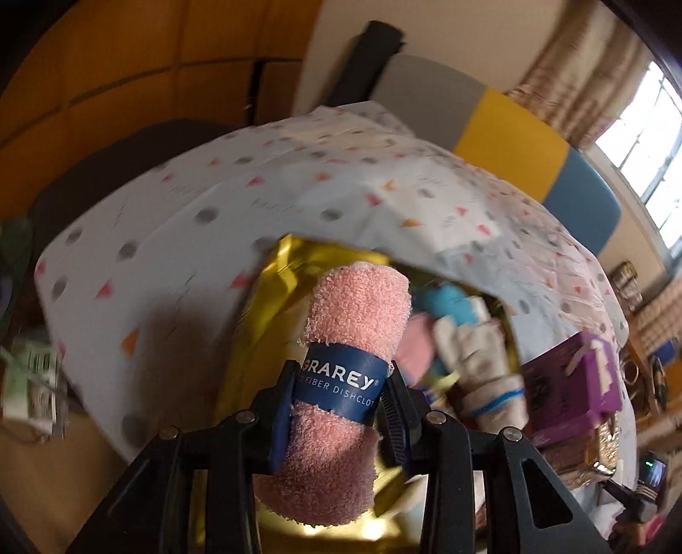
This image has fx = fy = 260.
> what depth is the surface at [194, 304] at
Tell me briefly.
Close to 23.8 centimeters.
> How far is the surface at [376, 506] from the surface at [537, 370]? Tell me briefly.
Roughly 24.9 centimeters in a straight line.
> Measure how much further back the surface at [537, 370] is relative to the surface at [376, 506]. Tell me briefly.
Around 8.6 centimeters, I think.
> Can you tell me which is farther away, the surface at [184, 391] or the surface at [159, 238]? Answer in a sentence.
It would be the surface at [159, 238].
